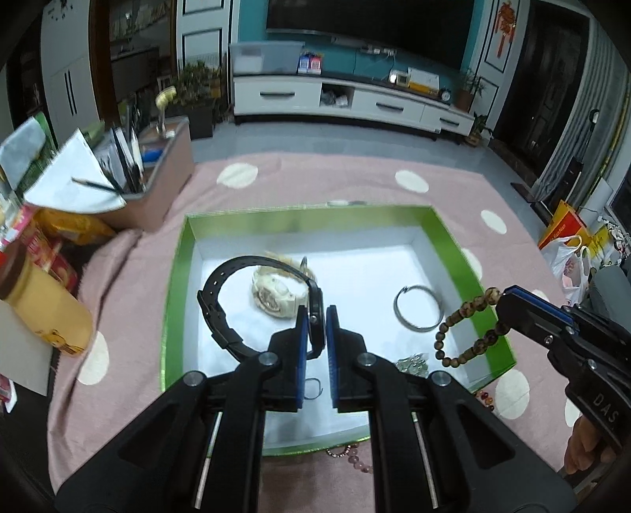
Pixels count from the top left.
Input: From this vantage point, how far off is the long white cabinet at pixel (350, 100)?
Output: It's 1512 mm away.
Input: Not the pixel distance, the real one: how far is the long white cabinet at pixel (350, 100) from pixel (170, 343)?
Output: 1828 mm or so.
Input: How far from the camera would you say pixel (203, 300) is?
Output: Depth: 121 mm.
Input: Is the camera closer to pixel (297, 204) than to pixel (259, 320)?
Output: No.
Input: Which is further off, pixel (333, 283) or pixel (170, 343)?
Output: I think pixel (333, 283).
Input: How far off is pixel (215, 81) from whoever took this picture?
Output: The camera is 1312 mm from pixel (215, 81).
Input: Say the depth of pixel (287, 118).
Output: 1576 mm or so.
